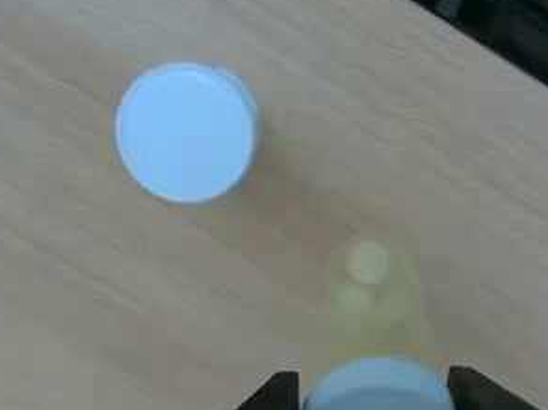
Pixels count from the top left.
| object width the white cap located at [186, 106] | 2.6 cm |
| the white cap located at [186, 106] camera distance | 11.1 cm |
